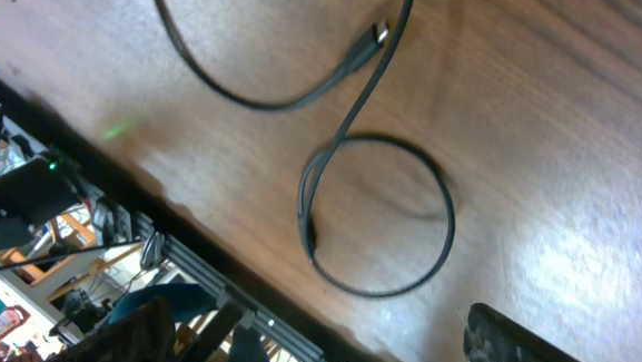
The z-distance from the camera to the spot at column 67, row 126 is 0.408 m.
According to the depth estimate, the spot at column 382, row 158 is 0.218 m from the camera.
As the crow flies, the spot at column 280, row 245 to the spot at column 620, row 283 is 0.238 m.
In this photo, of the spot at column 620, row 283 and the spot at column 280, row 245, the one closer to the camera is the spot at column 620, row 283.
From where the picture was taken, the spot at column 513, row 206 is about 0.192 m away.
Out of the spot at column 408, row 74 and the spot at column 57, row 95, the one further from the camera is the spot at column 57, row 95.
